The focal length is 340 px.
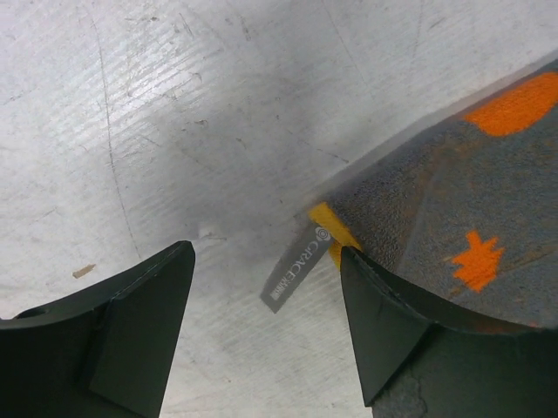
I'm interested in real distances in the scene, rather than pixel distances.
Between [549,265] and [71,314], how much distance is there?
0.222m

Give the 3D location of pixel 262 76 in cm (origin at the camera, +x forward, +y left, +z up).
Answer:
(13.5, 0.6, 5.4)

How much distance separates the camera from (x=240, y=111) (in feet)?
0.457

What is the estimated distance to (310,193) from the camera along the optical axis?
0.517ft

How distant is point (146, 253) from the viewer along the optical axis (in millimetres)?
161

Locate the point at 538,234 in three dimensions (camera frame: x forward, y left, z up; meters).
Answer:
(0.176, -0.135, -0.011)

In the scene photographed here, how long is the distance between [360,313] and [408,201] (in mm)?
69

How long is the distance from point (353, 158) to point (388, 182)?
0.020 metres

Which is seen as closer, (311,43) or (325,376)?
(311,43)

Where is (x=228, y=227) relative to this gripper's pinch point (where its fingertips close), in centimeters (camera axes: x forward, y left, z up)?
(1.1, 1.7, 1.0)

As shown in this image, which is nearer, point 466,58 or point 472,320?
point 472,320

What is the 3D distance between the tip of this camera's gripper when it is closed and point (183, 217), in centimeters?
4.1

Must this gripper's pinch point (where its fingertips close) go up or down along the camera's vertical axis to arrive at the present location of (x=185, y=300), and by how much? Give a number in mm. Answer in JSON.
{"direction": "down", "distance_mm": 19}

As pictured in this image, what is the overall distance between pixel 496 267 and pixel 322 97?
0.130 meters

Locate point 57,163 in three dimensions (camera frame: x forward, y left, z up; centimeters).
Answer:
(13.9, 9.0, 2.0)

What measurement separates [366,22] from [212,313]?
0.496ft

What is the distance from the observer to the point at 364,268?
0.368 feet

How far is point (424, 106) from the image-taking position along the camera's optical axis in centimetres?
14.7

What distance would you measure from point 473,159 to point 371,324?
0.099m

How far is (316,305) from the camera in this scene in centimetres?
18.5

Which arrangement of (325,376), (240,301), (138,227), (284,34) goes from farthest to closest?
(325,376) > (240,301) > (138,227) > (284,34)

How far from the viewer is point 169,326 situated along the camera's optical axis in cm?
12.1

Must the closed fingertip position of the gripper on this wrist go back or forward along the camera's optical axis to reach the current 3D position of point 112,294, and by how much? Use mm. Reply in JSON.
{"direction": "back", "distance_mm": 62}

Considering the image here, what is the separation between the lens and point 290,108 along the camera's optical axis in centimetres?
14.1

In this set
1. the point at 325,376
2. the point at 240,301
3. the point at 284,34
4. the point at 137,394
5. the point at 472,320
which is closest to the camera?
the point at 472,320

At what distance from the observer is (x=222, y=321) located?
18.2cm

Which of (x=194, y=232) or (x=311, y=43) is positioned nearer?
(x=311, y=43)
